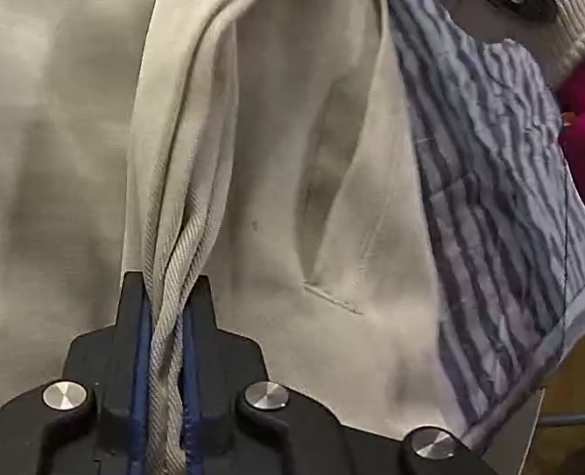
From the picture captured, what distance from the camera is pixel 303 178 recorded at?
18.7 cm

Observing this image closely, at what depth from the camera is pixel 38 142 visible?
0.414 feet

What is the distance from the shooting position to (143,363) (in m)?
0.10

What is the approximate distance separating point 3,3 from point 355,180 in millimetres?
136

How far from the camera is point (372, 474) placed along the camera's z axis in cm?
7.8

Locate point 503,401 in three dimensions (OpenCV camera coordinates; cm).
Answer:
(11.9, 9.1, 27.4)

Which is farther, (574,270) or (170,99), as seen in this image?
(574,270)

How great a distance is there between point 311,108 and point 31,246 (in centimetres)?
11.5

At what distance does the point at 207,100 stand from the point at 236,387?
0.07 metres

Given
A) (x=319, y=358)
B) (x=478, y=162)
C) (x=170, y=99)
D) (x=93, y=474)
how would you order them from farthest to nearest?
(x=478, y=162)
(x=319, y=358)
(x=170, y=99)
(x=93, y=474)

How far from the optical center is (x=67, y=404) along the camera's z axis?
0.255ft

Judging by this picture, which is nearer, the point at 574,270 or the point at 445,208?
the point at 445,208

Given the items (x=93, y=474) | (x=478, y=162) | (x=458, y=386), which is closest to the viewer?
(x=93, y=474)

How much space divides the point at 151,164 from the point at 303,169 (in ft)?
0.26

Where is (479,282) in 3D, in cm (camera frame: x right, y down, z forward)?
(10.3, 2.6, 28.4)

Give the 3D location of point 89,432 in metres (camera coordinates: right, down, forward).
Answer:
(-0.030, 0.032, 0.078)

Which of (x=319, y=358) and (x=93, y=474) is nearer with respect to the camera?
(x=93, y=474)

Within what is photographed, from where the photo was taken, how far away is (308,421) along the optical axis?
8.3cm

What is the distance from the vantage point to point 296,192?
18.3cm

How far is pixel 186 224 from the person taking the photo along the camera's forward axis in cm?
12.1

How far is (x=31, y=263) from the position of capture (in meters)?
0.12

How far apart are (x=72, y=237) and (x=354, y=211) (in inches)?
4.14

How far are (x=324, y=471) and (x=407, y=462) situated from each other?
14mm
